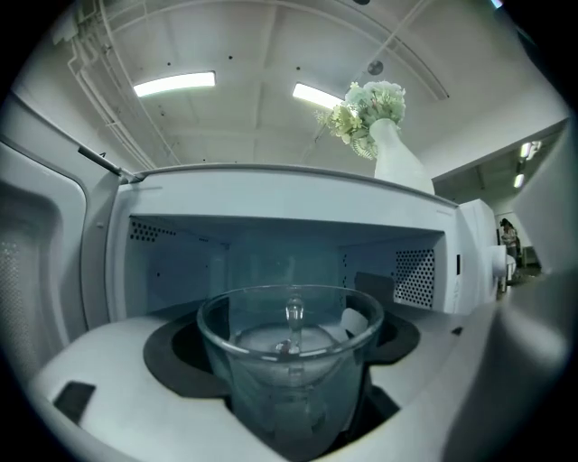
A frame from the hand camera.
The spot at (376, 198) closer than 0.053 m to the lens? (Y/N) N
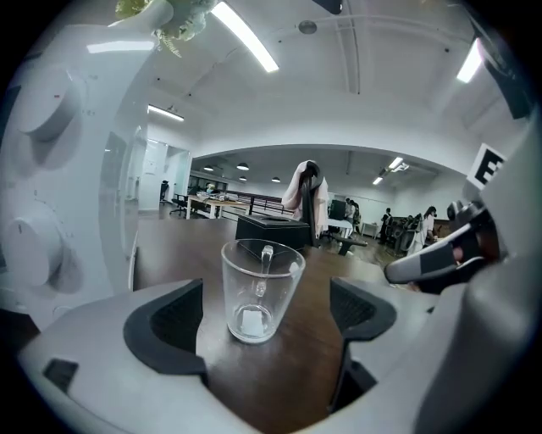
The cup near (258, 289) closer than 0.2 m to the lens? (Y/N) Y
